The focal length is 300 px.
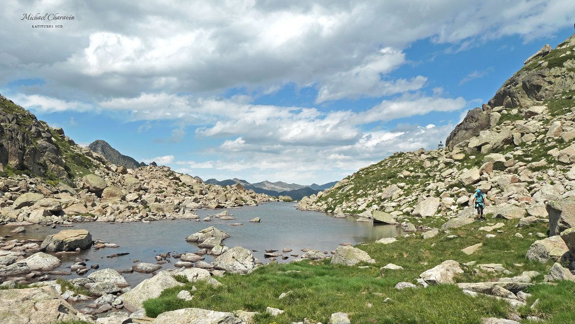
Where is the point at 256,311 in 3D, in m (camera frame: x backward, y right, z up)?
(-15.13, -1.57, -7.45)

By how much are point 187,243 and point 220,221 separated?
95.0 ft

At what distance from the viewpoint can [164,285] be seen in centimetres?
2008

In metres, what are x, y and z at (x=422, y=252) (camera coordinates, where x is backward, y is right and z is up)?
(-27.62, 12.30, -8.25)

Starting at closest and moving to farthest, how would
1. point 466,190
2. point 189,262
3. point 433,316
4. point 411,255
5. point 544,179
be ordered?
point 433,316 < point 411,255 < point 189,262 < point 544,179 < point 466,190

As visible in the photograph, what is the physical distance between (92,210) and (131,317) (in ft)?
232

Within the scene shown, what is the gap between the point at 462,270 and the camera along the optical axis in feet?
62.7

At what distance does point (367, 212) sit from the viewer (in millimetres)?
77375

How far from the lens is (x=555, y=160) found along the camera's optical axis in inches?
1998

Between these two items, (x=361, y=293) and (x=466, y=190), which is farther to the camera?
(x=466, y=190)

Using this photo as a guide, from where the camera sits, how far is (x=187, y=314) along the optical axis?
12.9 m

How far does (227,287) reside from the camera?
19.5m

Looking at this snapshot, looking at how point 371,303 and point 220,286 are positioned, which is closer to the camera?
point 371,303

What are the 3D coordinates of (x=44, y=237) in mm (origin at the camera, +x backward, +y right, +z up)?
(-44031, -35465, -11006)

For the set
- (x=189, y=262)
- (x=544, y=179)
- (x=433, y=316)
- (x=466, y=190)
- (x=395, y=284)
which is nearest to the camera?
(x=433, y=316)

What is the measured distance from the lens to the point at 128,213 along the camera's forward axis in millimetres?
74688

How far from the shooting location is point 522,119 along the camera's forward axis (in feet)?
253

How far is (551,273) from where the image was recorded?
1485 cm

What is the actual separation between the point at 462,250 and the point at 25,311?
29442 millimetres

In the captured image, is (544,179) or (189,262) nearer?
(189,262)

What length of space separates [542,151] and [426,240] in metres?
41.8

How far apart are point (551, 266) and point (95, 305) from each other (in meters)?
26.9

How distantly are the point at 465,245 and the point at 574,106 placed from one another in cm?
6755
